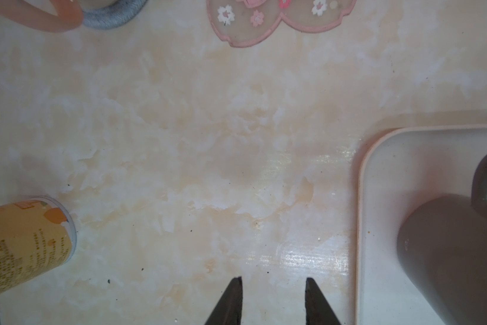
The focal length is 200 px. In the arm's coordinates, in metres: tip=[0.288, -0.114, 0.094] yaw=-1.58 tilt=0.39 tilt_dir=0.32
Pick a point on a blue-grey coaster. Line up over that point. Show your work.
Blue-grey coaster: at (110, 17)
Going straight down, the gripper lands at: (285, 224)
Error right in the image ~ -0.152 m
Error up in the image ~ 0.170 m
Image right, in the arm's axes = (cos(yaw), sin(yaw)) = (cos(-1.58), sin(-1.58)) = (-0.009, -1.000)
Image up, in the arm's axes = (-sin(yaw), cos(yaw)) = (1.000, -0.009)
Move = error right * image right + error up * image up = -0.152 * (-0.009, -1.000) + 0.170 * (1.000, -0.009) = (0.171, 0.150) m
Target = tip + move = (0.288, -0.114) + (0.171, 0.150) = (0.459, 0.036) m
Length of the move = sqrt(0.171**2 + 0.150**2) = 0.227 m
Lined up to begin with (within 0.02 m)? 0.227 >= 0.02, so no
